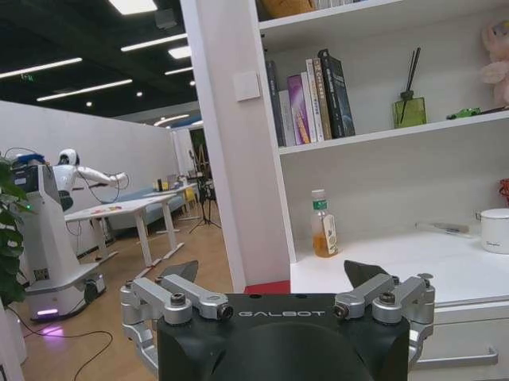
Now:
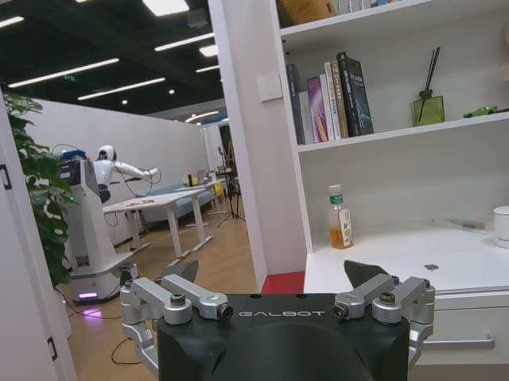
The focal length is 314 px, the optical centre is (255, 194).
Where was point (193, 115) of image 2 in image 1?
[162, 118]
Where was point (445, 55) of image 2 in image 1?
[425, 57]
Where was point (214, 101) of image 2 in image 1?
[184, 104]
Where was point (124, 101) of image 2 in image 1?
[88, 103]
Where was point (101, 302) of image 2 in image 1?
[63, 318]
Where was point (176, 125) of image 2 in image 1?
[144, 129]
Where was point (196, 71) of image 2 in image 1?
[166, 73]
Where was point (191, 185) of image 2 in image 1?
[161, 190]
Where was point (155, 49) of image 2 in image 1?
[121, 49]
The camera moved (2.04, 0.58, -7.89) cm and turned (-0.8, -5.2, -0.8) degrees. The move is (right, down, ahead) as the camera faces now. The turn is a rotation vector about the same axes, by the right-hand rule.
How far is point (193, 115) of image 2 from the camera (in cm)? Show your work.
Same point in image 1: (162, 118)
Lens distortion: small
Without the rotation = (162, 118) rotated by (0.8, 5.2, 0.8) degrees = (193, 114)
Disparity in y = 114 - 115 = -1 px, too small to triangulate
Depth ≈ 689.1 cm
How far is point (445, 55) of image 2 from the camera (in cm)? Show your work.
Same point in image 1: (425, 57)
Lens distortion: small
Without the rotation = (425, 57) rotated by (0.8, 5.2, 0.8) degrees = (467, 47)
Disparity in x = 467 - 445 = 22 px
Pixels from centre = 467 - 255 = 212 px
Depth = (focal length * move right - pixels from centre * move ahead) / disparity = (314 * 2.04 - 212 * (-7.89)) / 22 = (640.56 - (-1672.68)) / 22 = 2313.24 / 22 = 105.1 cm
